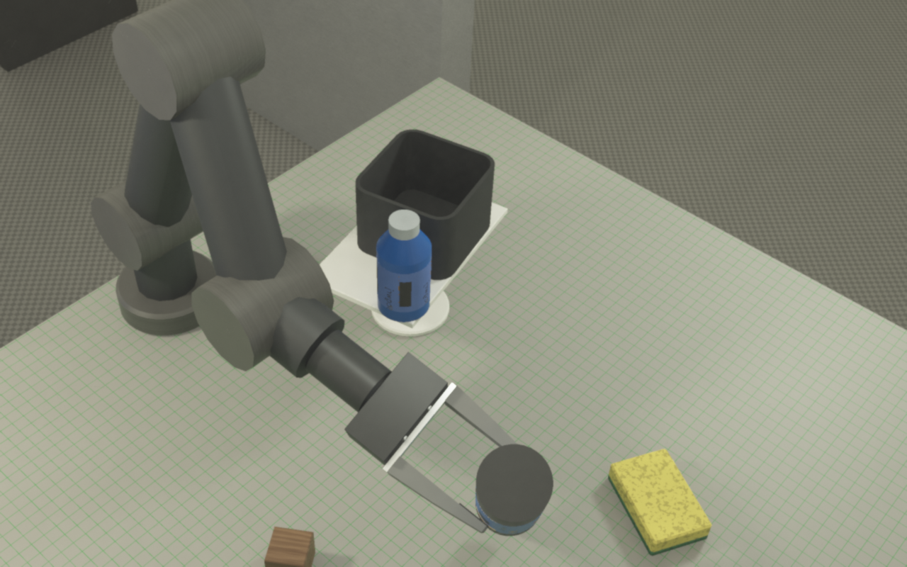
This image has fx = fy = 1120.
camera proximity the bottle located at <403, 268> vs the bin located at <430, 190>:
The bottle
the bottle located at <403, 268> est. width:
53 mm
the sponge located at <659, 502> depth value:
1099 mm
